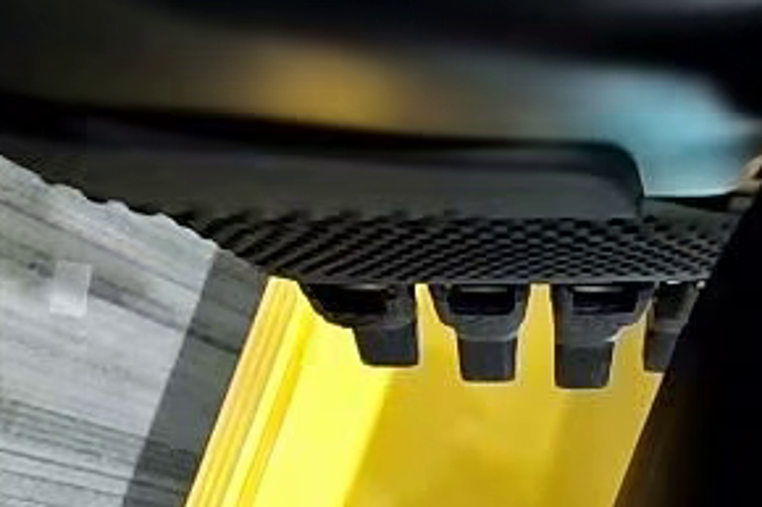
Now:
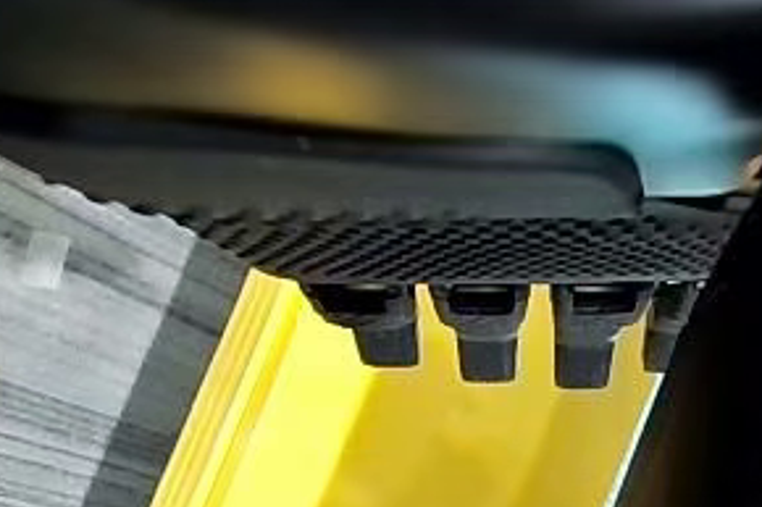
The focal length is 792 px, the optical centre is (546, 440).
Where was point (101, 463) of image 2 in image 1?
[131, 481]
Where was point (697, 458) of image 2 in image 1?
on the gripper
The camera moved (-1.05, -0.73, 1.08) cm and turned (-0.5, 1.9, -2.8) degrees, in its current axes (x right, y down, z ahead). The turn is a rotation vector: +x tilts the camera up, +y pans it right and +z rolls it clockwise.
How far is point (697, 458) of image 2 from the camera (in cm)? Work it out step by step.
Match in image 1: it moves with the camera, so can't triangulate
Depth by eye ≈ 7.2 cm
